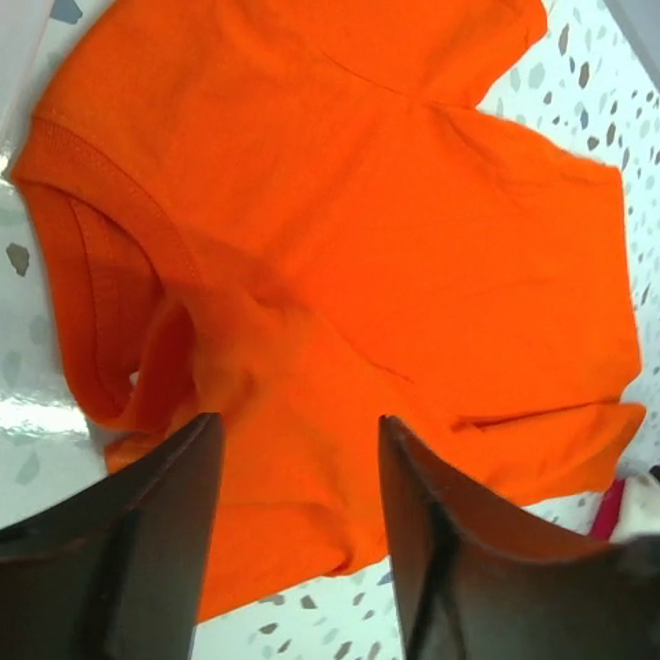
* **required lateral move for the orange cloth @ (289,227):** left
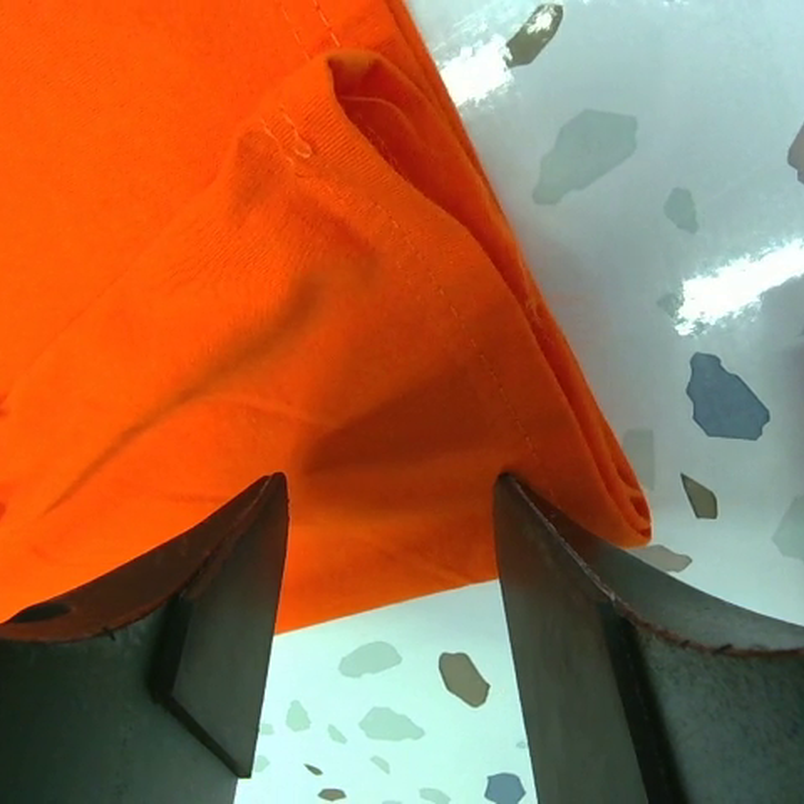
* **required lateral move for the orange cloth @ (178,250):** left
